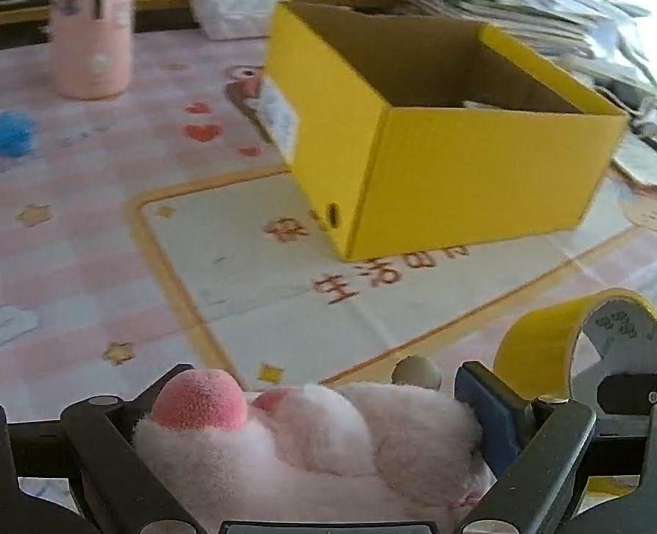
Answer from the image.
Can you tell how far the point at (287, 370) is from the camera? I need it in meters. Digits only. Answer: 0.300
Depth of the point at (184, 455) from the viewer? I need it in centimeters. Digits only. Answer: 9.2
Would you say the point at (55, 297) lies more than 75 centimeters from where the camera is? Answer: No.
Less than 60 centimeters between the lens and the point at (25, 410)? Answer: Yes.
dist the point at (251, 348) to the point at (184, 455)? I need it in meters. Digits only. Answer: 0.216
